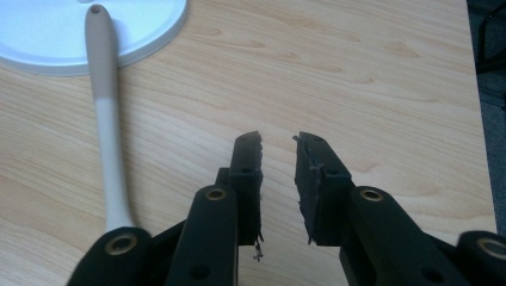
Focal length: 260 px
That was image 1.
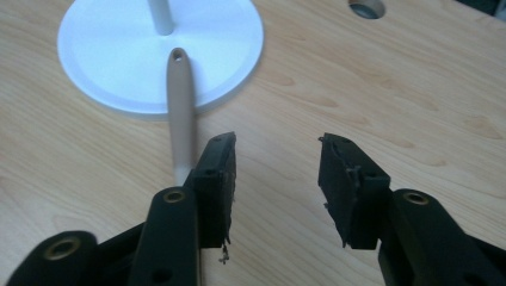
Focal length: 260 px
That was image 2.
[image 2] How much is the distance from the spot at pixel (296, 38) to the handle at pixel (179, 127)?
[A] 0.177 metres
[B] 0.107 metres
A
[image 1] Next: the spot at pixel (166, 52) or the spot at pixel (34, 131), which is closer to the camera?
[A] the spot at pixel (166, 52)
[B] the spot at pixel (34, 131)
B
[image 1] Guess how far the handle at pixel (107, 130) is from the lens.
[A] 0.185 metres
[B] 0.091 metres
A
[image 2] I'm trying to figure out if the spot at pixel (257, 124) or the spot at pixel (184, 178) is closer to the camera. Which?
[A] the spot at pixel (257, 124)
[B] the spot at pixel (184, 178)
B
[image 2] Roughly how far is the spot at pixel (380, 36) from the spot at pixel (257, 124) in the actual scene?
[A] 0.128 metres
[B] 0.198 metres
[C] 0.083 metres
B
